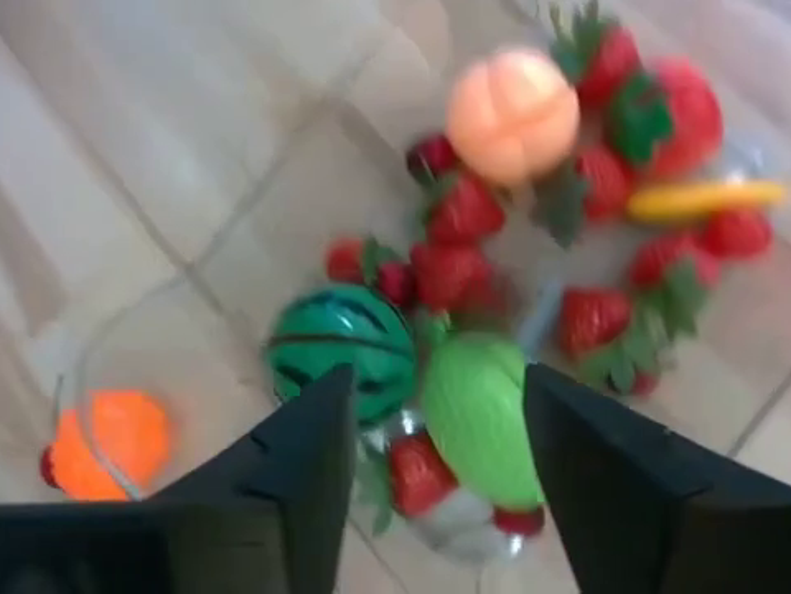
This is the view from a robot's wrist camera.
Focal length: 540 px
* **the plain lime-green fruit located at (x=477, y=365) forward separation from fingertips along the approach axis:** 9cm
* **the toy watermelon located at (x=341, y=327) distance (gripper tips):** 10cm
* **side shift to align with the plain lime-green fruit:** 2cm to the right
